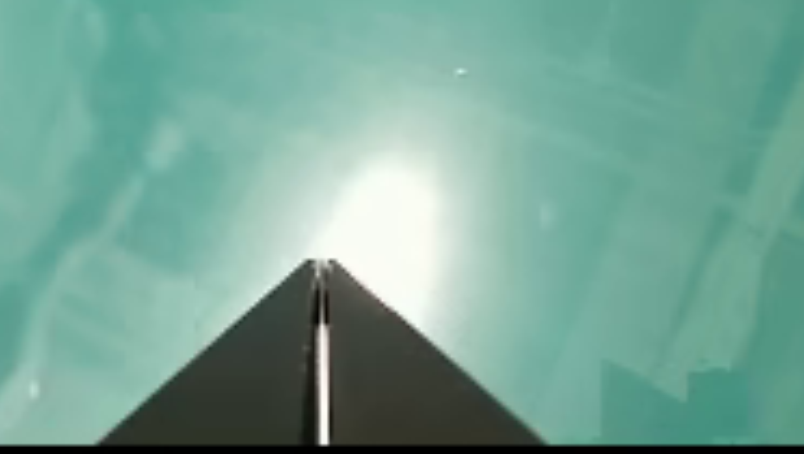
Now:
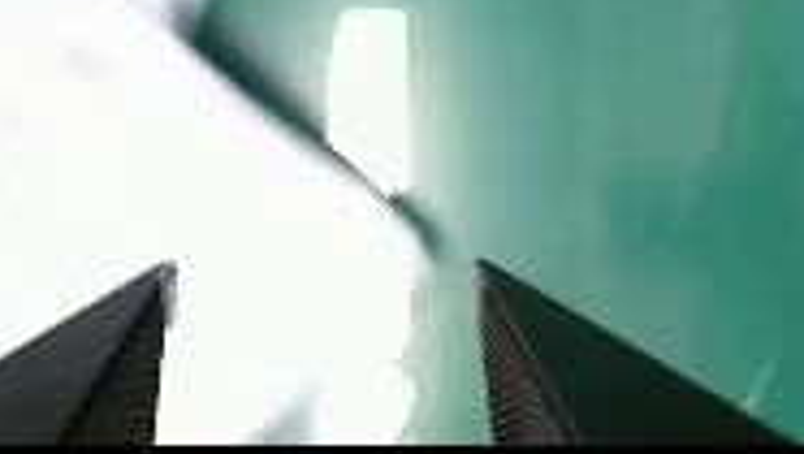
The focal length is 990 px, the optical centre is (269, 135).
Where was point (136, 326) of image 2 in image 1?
on the gripper
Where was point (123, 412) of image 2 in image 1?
on the gripper
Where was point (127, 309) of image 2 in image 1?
on the gripper
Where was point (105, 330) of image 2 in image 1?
on the gripper
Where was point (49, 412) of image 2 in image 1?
on the gripper
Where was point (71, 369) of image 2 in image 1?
on the gripper
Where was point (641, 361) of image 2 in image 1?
on the gripper
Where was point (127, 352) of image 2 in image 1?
on the gripper
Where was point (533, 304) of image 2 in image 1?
on the gripper
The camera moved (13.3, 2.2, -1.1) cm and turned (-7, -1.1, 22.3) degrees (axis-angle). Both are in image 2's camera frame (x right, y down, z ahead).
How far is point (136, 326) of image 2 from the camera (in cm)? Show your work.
In image 1: it moves with the camera, so can't triangulate
Depth ~ 14.4 cm
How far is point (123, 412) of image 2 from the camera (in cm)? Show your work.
In image 1: it moves with the camera, so can't triangulate
Depth ~ 14.0 cm
